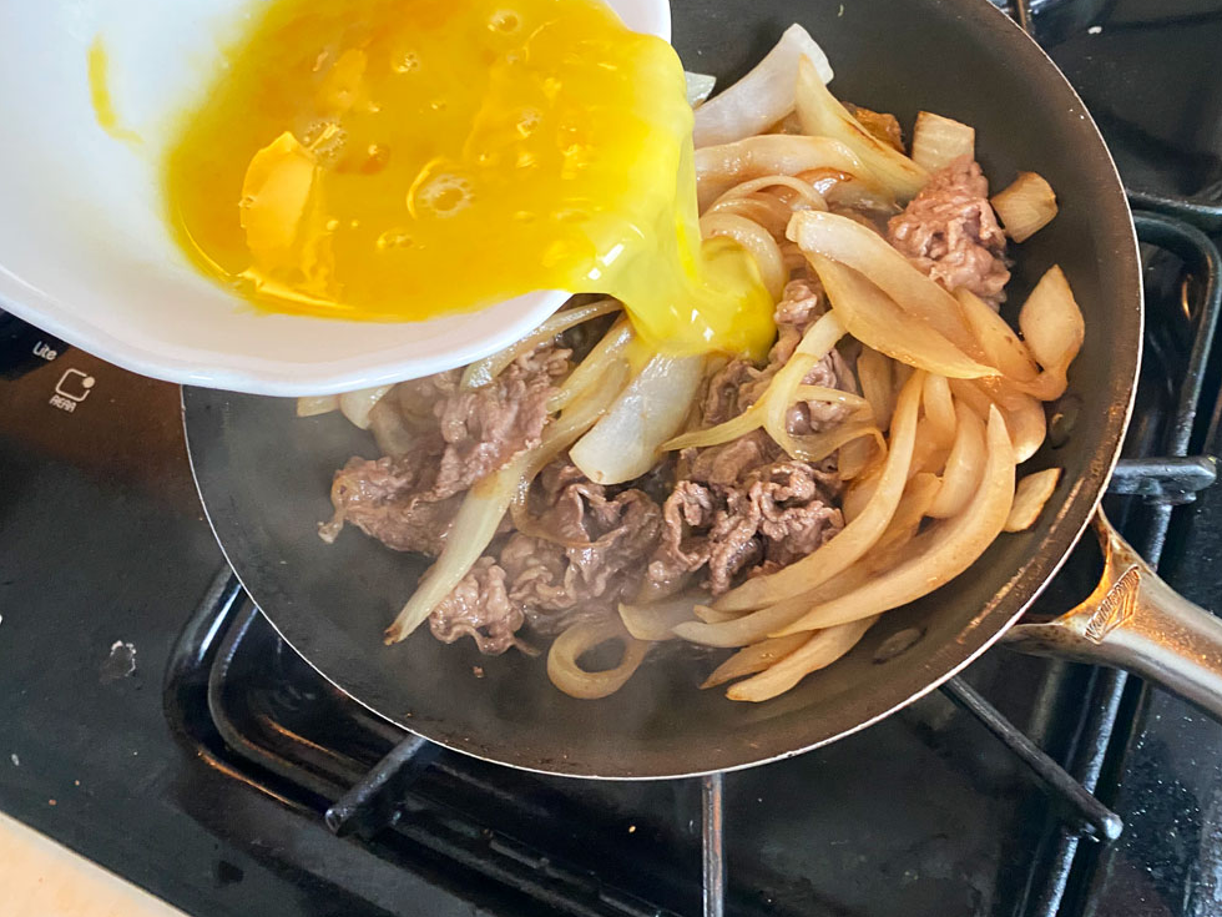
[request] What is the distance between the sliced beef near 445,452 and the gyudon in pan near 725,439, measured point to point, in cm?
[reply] 8.0 cm
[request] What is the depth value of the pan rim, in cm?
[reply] 28.7 cm
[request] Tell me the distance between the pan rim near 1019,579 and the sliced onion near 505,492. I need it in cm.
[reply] 14.8 cm
